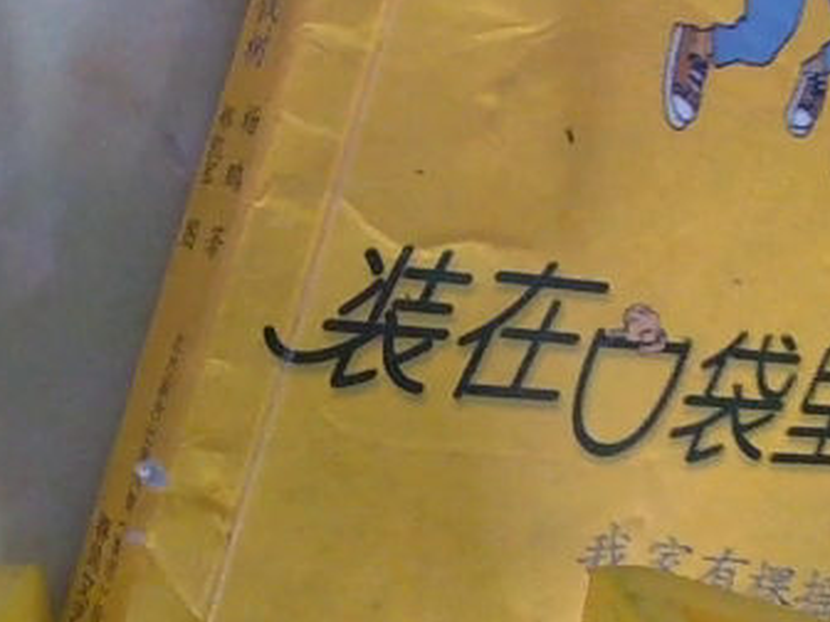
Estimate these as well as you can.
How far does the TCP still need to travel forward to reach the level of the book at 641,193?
About 2.3 cm.

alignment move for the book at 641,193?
Shift 3.3 cm to the right and 2.8 cm up.

